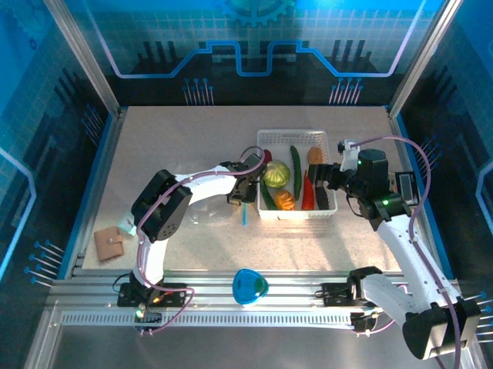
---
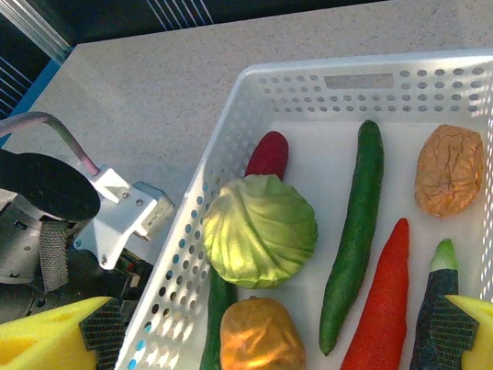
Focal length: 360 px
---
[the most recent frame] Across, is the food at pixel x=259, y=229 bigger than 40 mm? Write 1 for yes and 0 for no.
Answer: 1
